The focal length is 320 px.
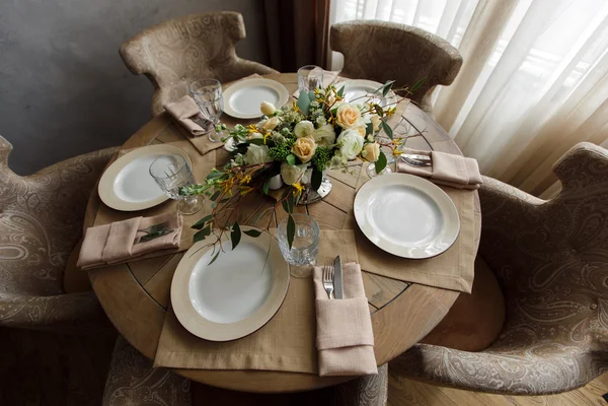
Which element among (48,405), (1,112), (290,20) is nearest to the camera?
(48,405)

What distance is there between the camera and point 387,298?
797 millimetres

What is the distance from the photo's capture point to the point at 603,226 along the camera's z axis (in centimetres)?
93

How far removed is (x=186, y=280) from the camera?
811 millimetres

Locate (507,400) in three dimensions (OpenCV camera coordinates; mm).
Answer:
(867, 841, 1375)

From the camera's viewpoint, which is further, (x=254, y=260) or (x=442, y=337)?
(x=442, y=337)

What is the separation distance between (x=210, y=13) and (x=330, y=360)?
177 cm

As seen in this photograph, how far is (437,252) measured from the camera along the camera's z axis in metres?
0.85

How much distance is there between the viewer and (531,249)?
3.69 feet

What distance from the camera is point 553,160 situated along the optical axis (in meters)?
1.59

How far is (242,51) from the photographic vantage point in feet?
7.80

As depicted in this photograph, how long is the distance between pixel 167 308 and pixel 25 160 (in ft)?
5.90

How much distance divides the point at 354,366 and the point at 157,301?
19.5 inches

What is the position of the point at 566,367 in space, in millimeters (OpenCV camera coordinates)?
(630, 395, 772)

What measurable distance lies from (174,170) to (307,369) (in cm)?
73

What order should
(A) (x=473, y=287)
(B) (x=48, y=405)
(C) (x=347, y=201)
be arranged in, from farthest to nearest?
(B) (x=48, y=405) → (A) (x=473, y=287) → (C) (x=347, y=201)

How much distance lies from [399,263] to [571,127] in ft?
4.05

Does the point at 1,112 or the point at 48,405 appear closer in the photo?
the point at 48,405

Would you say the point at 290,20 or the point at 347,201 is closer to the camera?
the point at 347,201

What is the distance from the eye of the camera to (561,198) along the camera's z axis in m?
1.03

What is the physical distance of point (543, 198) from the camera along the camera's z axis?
1.71 metres

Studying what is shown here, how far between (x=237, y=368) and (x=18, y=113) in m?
1.91

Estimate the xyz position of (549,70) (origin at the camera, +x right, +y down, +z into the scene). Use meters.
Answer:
(1.07, -0.57, 1.40)
